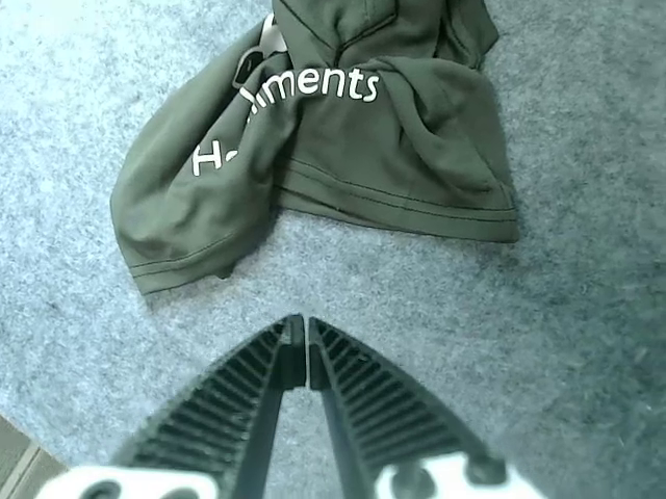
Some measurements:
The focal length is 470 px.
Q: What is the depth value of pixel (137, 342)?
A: about 295 mm
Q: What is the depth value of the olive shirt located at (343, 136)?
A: about 257 mm
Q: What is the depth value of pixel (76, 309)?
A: about 303 mm
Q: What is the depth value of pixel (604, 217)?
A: about 260 mm
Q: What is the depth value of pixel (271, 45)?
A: about 268 mm
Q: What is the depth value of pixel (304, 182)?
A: about 274 mm
